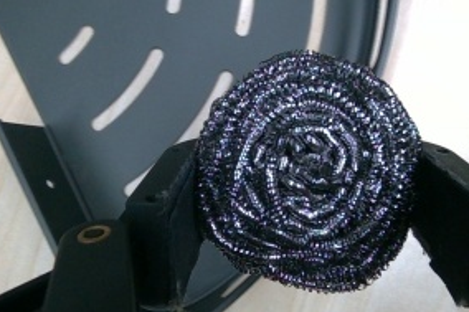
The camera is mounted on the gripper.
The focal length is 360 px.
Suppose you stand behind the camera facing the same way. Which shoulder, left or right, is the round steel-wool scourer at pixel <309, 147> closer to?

right

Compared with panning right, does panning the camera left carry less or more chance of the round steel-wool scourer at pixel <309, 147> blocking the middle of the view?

less

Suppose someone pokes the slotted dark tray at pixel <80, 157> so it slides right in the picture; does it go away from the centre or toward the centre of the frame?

toward the centre

